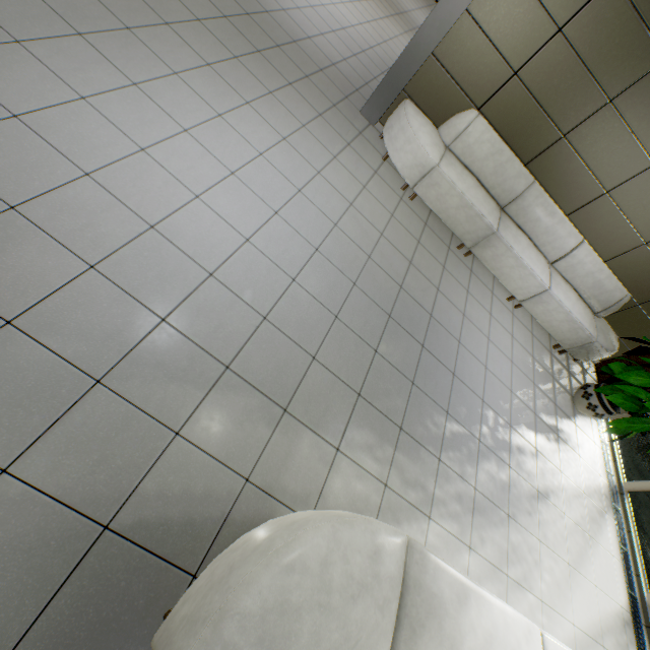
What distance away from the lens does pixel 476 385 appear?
3727 millimetres

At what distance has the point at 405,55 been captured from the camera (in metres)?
4.21

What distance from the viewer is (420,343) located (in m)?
3.45

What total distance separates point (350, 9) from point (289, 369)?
25.8ft

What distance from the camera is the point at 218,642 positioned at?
1.13m

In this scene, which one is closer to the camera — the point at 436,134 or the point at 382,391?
the point at 382,391

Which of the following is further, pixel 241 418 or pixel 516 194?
pixel 516 194

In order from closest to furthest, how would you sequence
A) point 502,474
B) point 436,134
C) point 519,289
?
point 502,474 → point 436,134 → point 519,289

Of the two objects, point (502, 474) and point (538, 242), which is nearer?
point (502, 474)

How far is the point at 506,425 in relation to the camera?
3742mm

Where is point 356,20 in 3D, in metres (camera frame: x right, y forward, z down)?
(0.64, 6.46, -6.04)

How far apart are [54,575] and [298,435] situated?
1338mm

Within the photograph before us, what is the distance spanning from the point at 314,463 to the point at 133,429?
1148mm

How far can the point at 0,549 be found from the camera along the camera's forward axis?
1.33m

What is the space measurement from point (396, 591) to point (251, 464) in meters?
1.01

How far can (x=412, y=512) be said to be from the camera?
8.33ft

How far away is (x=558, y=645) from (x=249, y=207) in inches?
149

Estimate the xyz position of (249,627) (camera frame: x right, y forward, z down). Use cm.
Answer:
(-28, 118, 110)

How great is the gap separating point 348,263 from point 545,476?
11.0ft

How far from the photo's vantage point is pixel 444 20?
386 centimetres

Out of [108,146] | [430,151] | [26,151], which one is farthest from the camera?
[430,151]

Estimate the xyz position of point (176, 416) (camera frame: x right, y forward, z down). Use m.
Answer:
(-0.86, 1.88, 0.53)

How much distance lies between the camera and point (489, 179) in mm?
4594
